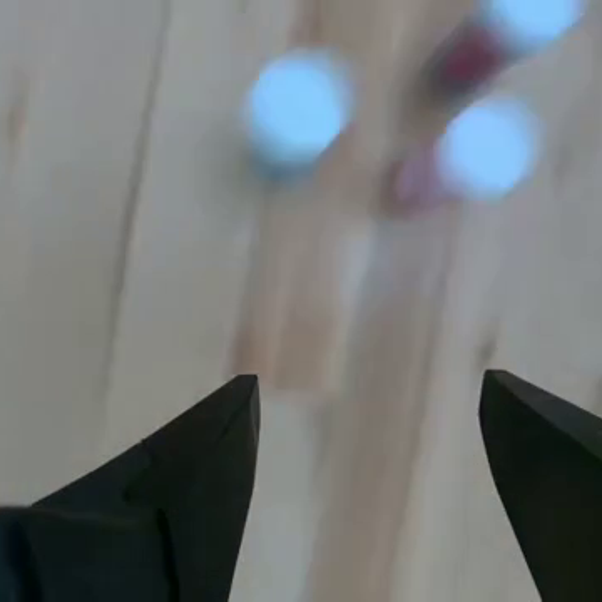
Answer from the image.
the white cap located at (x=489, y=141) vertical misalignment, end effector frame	up 4.5 cm
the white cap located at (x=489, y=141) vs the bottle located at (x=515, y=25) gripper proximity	the white cap
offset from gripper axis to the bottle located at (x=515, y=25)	right 4.5 cm; up 7.6 cm
